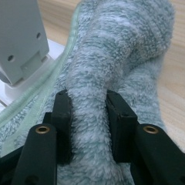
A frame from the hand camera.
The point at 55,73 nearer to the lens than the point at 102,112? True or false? false
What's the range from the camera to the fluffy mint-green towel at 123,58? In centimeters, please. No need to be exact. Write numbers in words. ten centimetres
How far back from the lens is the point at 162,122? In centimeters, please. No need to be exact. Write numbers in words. eleven centimetres
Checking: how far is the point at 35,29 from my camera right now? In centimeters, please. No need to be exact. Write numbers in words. ten centimetres
